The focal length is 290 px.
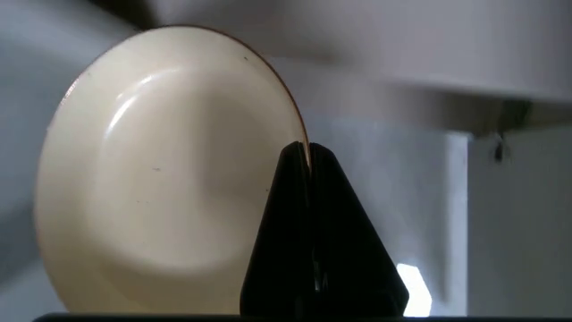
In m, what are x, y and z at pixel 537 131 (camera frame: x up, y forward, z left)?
(0.029, 0.307, -0.268)

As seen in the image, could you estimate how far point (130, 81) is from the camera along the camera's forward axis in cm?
16.7

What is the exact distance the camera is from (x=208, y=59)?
15.6 centimetres

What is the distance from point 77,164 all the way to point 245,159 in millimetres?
96

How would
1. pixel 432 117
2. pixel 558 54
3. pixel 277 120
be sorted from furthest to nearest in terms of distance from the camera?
pixel 432 117 → pixel 558 54 → pixel 277 120

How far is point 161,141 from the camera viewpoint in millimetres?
173

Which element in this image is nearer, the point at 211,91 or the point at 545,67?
the point at 211,91

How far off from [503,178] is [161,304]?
0.411 metres

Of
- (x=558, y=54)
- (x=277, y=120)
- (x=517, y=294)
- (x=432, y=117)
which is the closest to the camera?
(x=277, y=120)

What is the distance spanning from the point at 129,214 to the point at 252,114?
93mm

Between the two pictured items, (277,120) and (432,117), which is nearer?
(277,120)

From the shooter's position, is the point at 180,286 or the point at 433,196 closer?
the point at 180,286

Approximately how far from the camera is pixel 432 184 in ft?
2.011

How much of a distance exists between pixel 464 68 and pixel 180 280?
26.2 centimetres

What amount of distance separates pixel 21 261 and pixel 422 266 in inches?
33.32

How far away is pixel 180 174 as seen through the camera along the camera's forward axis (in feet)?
0.563

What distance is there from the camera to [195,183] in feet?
0.557

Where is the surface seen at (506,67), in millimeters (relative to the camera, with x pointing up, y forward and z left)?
(73, 232, -178)

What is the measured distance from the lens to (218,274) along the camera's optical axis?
0.519 feet

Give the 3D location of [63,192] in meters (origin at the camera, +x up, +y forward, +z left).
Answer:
(-0.018, 0.159, 0.121)

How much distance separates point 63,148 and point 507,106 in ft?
1.508

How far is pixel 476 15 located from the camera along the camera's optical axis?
237 mm

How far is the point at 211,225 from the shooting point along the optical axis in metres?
0.166
